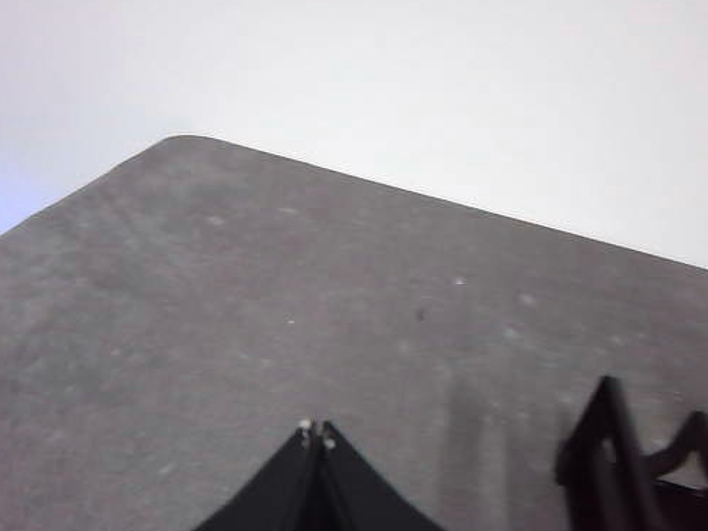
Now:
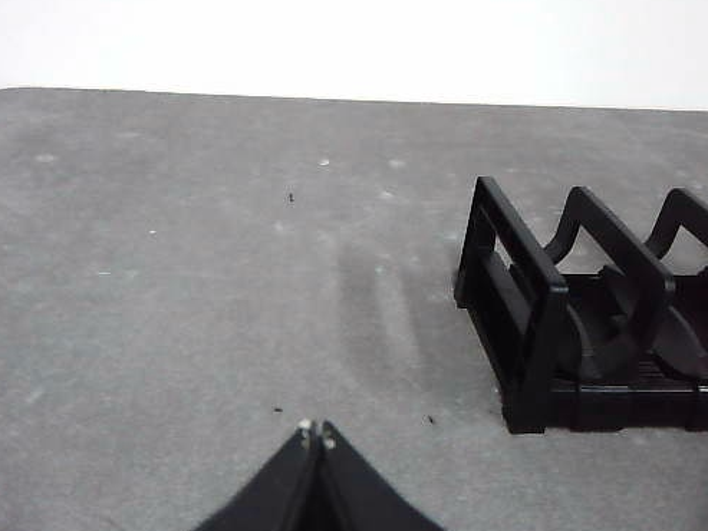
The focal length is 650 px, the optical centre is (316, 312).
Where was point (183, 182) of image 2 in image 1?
[327, 275]
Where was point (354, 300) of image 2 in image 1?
[457, 446]
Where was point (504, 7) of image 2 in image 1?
[674, 166]
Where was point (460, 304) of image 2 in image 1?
[558, 480]
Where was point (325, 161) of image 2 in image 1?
[460, 281]
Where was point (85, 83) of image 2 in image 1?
[261, 146]
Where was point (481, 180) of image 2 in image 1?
[606, 379]
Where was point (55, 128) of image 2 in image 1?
[228, 189]
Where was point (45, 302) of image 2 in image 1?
[190, 373]
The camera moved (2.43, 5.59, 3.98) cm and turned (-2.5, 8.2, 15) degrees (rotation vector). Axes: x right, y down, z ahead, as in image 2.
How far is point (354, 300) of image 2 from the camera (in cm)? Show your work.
Match in image 1: (457, 446)
Lens distortion: small
Corrected for the turn = (457, 446) rotated by (2.5, -8.2, -15) degrees = (387, 386)
Parallax in y = 386 - 300 = 86 px
Pixels from centre = 386 - 312 = 74 px
Depth = (focal length * move down - pixels from centre * move ahead) / parallax = (650 * 5.59 - 74 * 3.98) / 86 = (3633.5 - 294.52) / 86 = 3338.98 / 86 = 38.8 cm
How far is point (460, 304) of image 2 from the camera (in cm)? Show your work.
Match in image 1: (558, 480)
Lens distortion: small
Corrected for the turn = (558, 480) rotated by (2.5, -8.2, -15) degrees = (485, 391)
Parallax in y = 391 - 304 = 87 px
Pixels from centre = 391 - 312 = 79 px
Depth = (focal length * move down - pixels from centre * move ahead) / parallax = (650 * 5.59 - 79 * 3.98) / 87 = (3633.5 - 314.42) / 87 = 3319.08 / 87 = 38.2 cm
